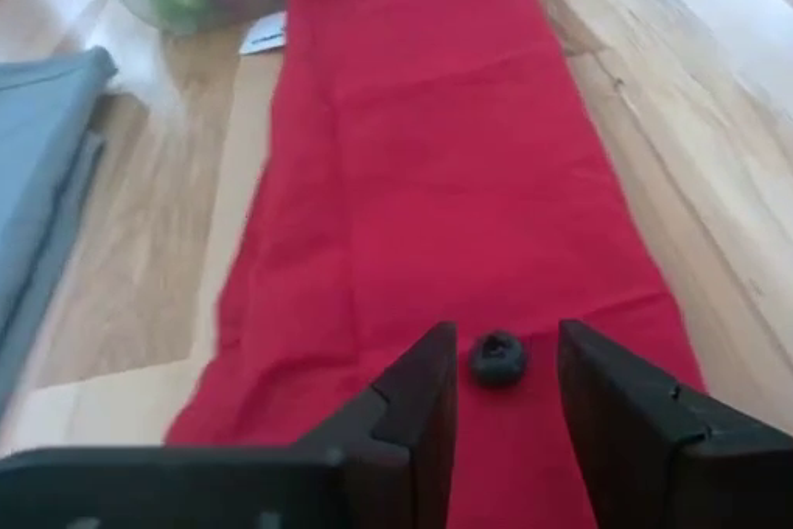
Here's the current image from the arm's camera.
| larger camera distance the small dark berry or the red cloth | the red cloth |
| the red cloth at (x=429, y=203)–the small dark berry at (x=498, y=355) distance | 6 cm |
